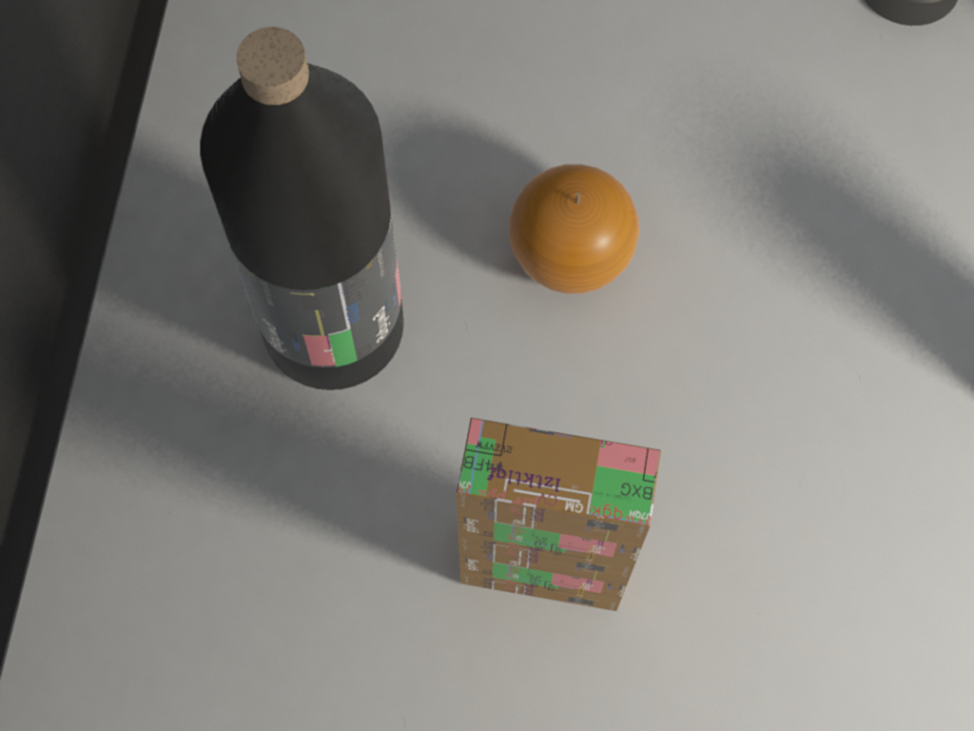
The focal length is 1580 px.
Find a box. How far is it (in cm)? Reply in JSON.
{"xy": [553, 512], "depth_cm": 74.4}
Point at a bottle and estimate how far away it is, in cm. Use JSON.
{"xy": [306, 212], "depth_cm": 74.5}
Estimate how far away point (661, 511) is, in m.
0.940
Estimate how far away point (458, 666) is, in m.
0.908
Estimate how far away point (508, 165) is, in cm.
102.0
